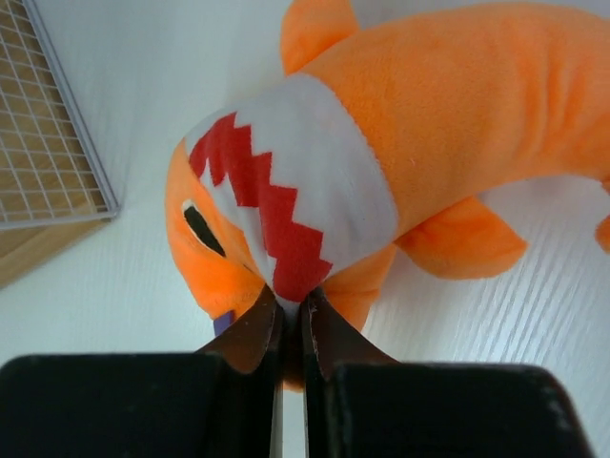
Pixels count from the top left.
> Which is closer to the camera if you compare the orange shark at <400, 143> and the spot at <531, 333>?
the orange shark at <400, 143>
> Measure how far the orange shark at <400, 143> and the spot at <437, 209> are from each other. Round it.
approximately 3 centimetres
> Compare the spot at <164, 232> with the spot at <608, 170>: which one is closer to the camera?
the spot at <608, 170>
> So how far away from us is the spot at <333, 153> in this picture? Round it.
approximately 11 centimetres
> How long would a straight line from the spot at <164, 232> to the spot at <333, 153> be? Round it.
approximately 18 centimetres
